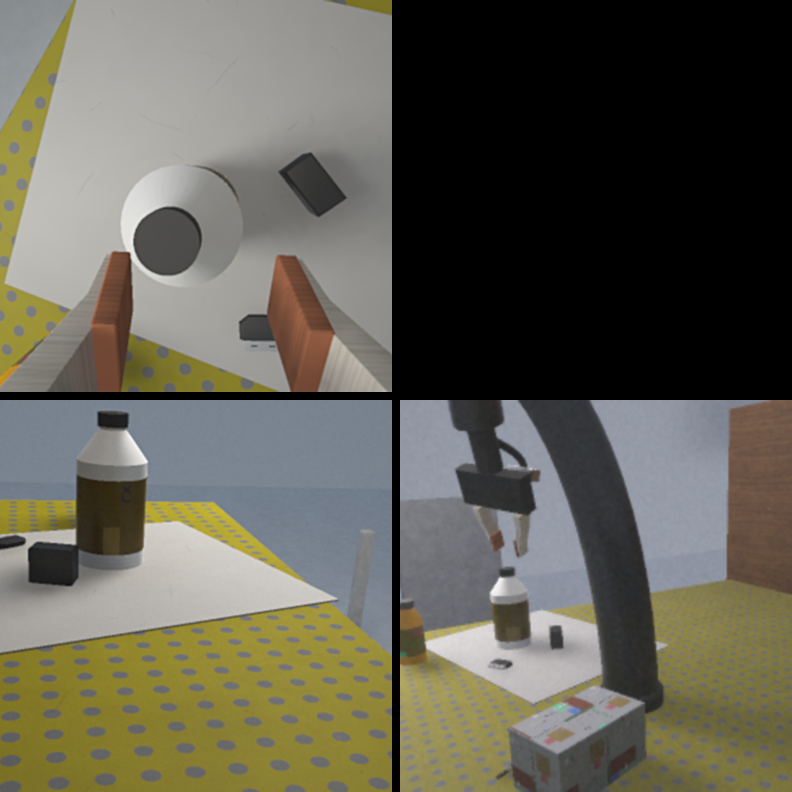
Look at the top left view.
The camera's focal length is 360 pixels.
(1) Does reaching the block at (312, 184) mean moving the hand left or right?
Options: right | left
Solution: right
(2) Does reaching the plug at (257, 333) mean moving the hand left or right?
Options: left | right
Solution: right
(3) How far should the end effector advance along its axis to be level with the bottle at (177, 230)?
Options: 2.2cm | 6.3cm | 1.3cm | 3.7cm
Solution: 3.7cm
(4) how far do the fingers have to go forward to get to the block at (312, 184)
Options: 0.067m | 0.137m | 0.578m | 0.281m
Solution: 0.137m
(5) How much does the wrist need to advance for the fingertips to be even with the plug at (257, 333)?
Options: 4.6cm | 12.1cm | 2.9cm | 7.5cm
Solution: 12.1cm
